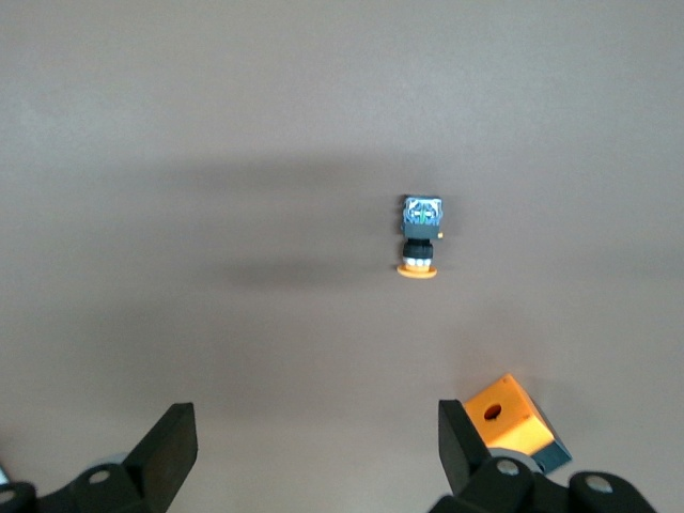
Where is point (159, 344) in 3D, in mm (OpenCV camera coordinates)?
(-209, 98, 466)

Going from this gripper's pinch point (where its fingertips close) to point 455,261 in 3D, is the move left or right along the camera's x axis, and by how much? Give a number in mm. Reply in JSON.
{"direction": "right", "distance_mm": 123}

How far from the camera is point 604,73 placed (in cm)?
36.3

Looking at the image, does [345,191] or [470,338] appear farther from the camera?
[470,338]

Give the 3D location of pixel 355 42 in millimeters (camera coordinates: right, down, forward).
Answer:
(10, -193, 368)

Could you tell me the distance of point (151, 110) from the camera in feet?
1.30

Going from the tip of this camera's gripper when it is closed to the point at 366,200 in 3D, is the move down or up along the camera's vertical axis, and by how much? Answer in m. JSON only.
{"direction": "up", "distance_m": 0.117}

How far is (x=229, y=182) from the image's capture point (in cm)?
41.1

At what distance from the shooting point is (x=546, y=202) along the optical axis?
0.40 meters

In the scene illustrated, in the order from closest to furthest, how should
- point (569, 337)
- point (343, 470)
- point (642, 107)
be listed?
point (642, 107) < point (569, 337) < point (343, 470)

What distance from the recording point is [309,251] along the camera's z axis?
42.5cm

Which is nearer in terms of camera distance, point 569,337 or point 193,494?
point 569,337

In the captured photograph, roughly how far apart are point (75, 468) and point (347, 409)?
363mm

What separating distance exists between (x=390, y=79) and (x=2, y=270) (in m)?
0.46

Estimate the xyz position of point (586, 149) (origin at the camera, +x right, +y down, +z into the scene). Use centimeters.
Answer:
(22.5, -10.1, 38.1)

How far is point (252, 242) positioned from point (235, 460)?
0.28 meters

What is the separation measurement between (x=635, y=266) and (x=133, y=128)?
515mm

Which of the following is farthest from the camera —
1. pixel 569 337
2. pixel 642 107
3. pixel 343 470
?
pixel 343 470

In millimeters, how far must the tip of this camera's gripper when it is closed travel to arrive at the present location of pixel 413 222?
251

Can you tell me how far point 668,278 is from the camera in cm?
41.0

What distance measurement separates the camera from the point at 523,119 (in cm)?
37.8

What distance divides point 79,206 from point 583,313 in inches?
21.05

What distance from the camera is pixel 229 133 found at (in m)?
0.40

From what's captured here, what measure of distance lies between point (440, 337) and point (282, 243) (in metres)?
0.20

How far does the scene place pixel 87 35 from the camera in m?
0.38

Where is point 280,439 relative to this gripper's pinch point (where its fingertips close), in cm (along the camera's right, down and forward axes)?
(-6.6, 15.7, 32.8)

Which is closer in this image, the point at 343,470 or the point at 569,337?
the point at 569,337
